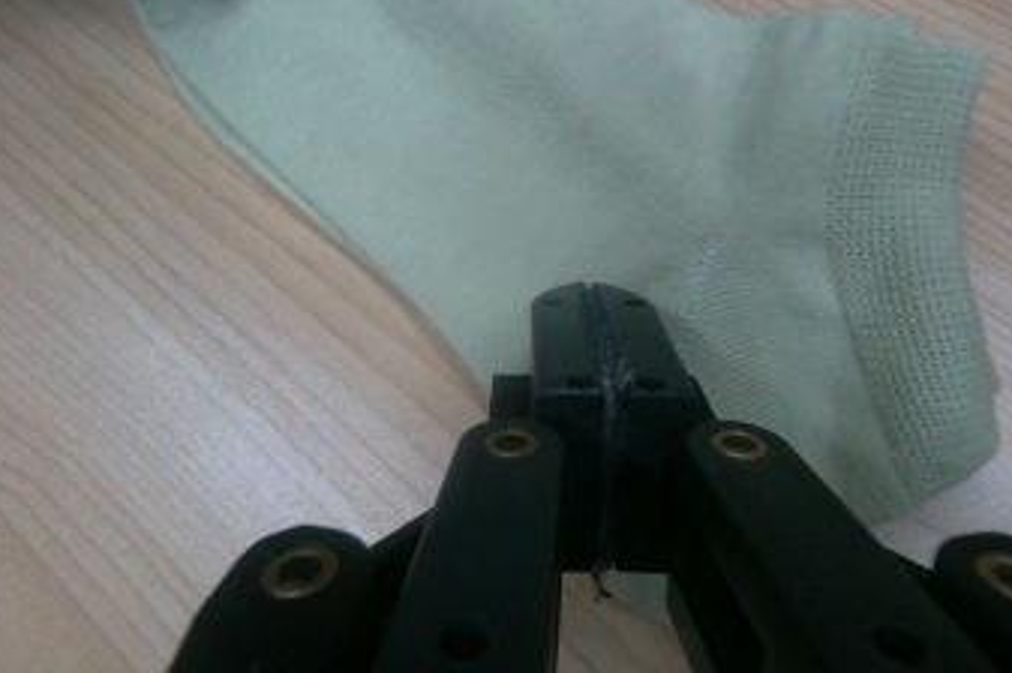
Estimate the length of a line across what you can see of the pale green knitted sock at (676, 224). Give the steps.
True size ≈ 14.7 cm
Opposite edges: (204, 118), (969, 290)
Size in the image = √((969 − 204)² + (290 − 118)²) = 784 px
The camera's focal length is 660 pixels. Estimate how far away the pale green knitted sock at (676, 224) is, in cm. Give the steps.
Distance from the camera = focal length × true size / size in the image = 660 × 14.7 / 784 = 12.4 cm
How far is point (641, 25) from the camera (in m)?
0.129
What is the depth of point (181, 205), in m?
0.132
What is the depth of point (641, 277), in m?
0.114
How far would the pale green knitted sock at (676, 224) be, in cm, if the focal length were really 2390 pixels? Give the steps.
Distance from the camera = focal length × true size / size in the image = 2390 × 14.7 / 784 = 44.8 cm
